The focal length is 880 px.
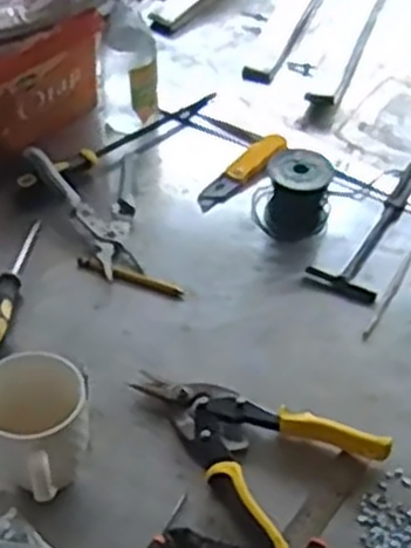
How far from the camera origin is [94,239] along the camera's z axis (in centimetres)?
95.7

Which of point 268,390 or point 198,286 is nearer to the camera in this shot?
point 268,390

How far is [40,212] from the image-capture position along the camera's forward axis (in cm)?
99.3

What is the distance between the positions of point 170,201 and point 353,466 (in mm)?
394

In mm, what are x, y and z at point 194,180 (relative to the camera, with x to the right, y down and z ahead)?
(-11, -105, 1040)

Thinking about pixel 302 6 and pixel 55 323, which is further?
pixel 302 6

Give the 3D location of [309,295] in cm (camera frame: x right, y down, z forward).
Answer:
(10.8, 2.3, 91.5)

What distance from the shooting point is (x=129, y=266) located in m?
0.932

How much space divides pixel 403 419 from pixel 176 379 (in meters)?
0.215

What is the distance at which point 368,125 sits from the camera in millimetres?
1133

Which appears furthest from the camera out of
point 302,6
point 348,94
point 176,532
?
point 302,6

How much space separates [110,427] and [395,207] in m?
0.436

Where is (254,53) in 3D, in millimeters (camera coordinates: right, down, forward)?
(68, -293, 1235)

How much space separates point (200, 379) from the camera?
0.825m

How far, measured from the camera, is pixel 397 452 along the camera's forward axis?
0.773m

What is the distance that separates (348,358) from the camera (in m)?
0.848

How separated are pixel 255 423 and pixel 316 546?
0.146 m

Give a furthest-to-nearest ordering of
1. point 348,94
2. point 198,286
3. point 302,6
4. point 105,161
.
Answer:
point 302,6 > point 348,94 > point 105,161 > point 198,286

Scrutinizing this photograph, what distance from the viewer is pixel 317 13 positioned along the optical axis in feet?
4.299

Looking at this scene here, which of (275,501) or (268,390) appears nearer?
(275,501)

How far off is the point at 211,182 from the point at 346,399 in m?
0.345

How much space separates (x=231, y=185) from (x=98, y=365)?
306mm

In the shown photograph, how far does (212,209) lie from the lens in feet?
3.325
